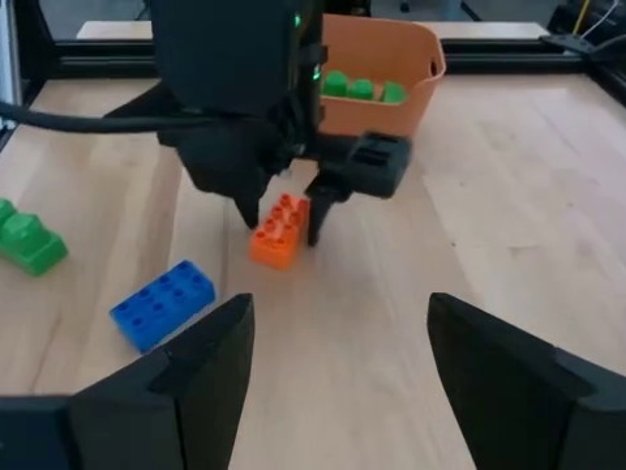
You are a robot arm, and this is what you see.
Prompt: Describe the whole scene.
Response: A black robot gripper is over a light wooden table, with an orange toy block between its fingers. A blue block and a green block are also on the table, and an orange bin with green blocks in it stands at the back. The dark fingers of the gripper carrying the camera show at the bottom of the view.

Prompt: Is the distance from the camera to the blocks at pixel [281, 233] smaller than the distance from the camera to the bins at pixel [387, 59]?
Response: yes

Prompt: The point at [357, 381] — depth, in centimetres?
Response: 27.2 centimeters

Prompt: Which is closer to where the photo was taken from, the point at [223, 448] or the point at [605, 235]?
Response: the point at [223, 448]

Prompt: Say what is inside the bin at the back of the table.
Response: Green blocks

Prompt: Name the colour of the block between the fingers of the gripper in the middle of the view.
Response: The block is orange.

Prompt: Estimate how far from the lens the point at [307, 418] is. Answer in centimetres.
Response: 25.3 centimeters

